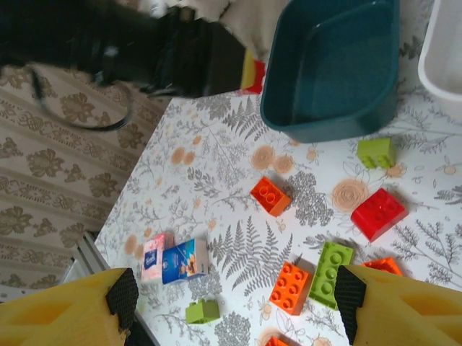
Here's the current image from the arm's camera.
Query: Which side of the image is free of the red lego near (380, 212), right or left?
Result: left
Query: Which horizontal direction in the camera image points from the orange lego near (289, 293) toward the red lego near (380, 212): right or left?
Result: right
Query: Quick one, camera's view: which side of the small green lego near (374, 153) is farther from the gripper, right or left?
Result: right
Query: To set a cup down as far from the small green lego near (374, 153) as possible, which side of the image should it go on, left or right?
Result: left
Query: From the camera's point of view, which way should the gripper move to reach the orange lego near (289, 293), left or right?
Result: right
